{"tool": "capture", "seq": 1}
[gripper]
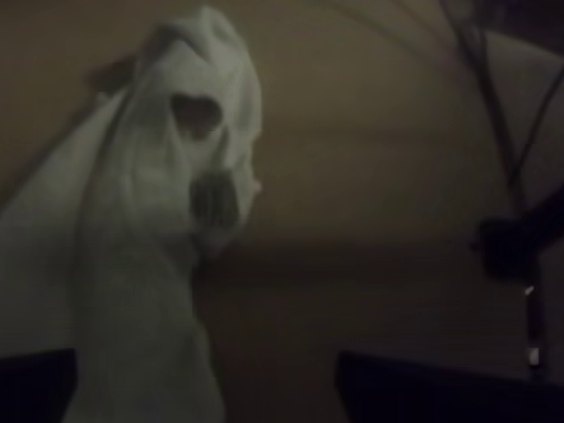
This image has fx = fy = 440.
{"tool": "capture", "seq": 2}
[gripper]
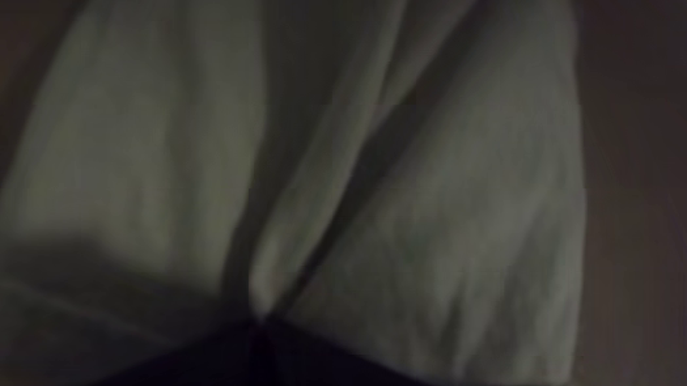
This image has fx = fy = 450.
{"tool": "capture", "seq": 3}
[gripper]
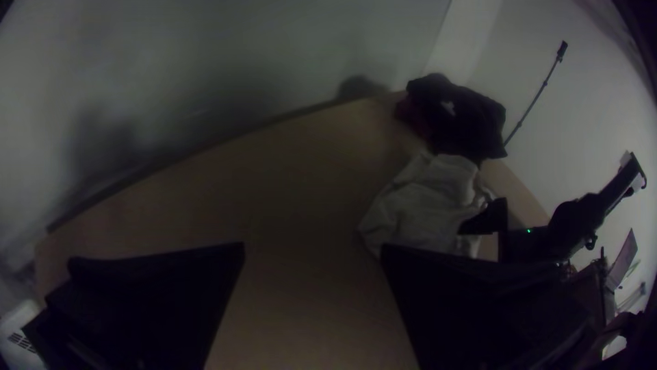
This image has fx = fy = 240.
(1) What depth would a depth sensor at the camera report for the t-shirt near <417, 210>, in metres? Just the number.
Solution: 0.407
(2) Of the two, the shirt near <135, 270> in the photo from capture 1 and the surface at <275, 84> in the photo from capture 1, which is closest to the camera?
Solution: shirt near <135, 270> in the photo from capture 1
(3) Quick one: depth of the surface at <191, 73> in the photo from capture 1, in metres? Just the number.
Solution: 0.268
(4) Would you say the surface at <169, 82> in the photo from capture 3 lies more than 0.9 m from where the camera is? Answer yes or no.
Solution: no
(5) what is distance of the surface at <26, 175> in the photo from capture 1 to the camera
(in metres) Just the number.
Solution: 0.294
